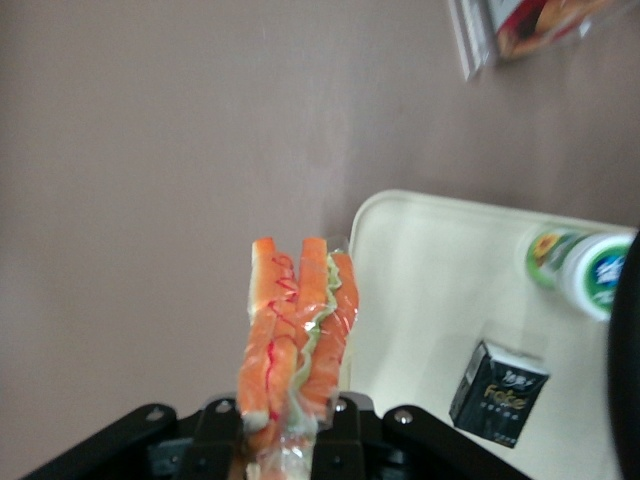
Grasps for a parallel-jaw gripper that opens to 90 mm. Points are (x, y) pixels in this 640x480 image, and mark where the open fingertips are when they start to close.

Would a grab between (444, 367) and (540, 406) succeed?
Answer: Yes

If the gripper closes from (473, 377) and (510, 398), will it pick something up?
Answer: No

